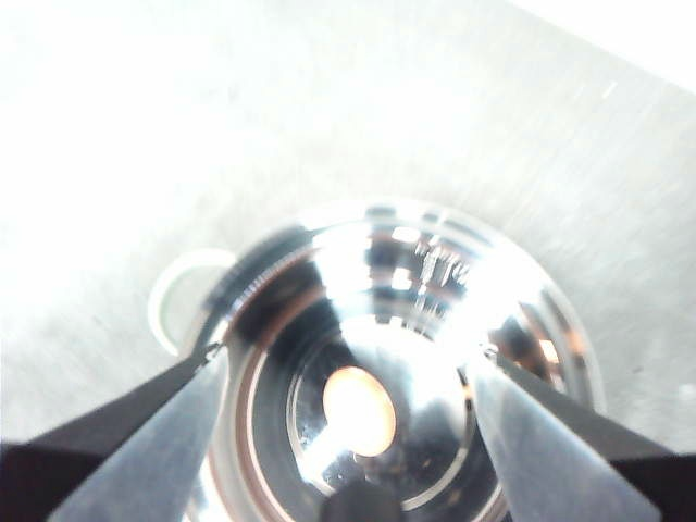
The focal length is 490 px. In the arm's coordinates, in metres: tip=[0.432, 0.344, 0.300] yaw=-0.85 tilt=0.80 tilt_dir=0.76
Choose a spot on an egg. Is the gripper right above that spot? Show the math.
Egg: at (359, 409)
Spot straight below the gripper: (365, 434)
Error right in the image ≈ -0.004 m
Error up in the image ≈ 0.017 m
Image right, in the arm's axes = (cos(yaw), sin(yaw)) = (cos(-0.85), sin(-0.85)) = (0.660, -0.751)
Image up, in the arm's axes = (-sin(yaw), cos(yaw)) = (0.751, 0.660)
Move = error right × image right + error up × image up = -0.004 × (0.660, -0.751) + 0.017 × (0.751, 0.660) = (0.010, 0.014) m
Goal = tip + move = (0.432, 0.344) + (0.010, 0.014) = (0.442, 0.358) m
Length of the move = √(0.010² + 0.014²) = 0.017 m
Lined up (within 0.02 m)? 0.017 < 0.02, so yes
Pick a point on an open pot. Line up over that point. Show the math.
Open pot: at (402, 360)
Spot straight below the gripper: (365, 434)
Error right in the image ≈ 0.029 m
Error up in the image ≈ 0.052 m
Image right, in the arm's axes = (cos(yaw), sin(yaw)) = (cos(-0.85), sin(-0.85)) = (0.660, -0.751)
Image up, in the arm's axes = (-sin(yaw), cos(yaw)) = (0.751, 0.660)
Move = error right × image right + error up × image up = 0.029 × (0.660, -0.751) + 0.052 × (0.751, 0.660) = (0.058, 0.013) m
Goal = tip + move = (0.432, 0.344) + (0.058, 0.013) = (0.490, 0.357) m
Length of the move = √(0.058² + 0.013²) = 0.059 m
Lined up to begin with (within 0.02 m)? 0.059 ≥ 0.02, so no
